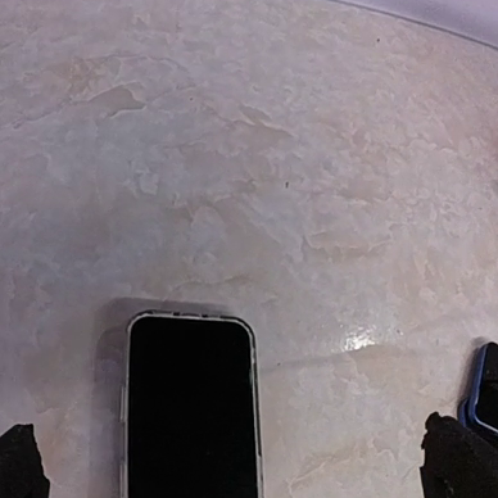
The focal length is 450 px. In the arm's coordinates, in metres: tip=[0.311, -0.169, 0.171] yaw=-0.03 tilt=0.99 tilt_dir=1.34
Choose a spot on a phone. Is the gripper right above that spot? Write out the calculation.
Phone: at (190, 474)
Spot straight below the gripper: (154, 455)
Error right in the image ≈ 0.019 m
Error up in the image ≈ -0.010 m
Image right, in the arm's axes = (cos(yaw), sin(yaw)) = (cos(-0.03), sin(-0.03)) = (1.000, -0.030)
Image up, in the arm's axes = (-sin(yaw), cos(yaw)) = (0.030, 1.000)
Move = error right · image right + error up · image up = 0.019 · (1.000, -0.030) + (-0.010) · (0.030, 1.000) = (0.019, -0.011) m
Goal = tip + move = (0.311, -0.169) + (0.019, -0.011) = (0.330, -0.180) m
Length of the move = √(0.019² + (-0.011)²) = 0.022 m
Lined up (within 0.02 m)? 0.022 ≥ 0.02, so no
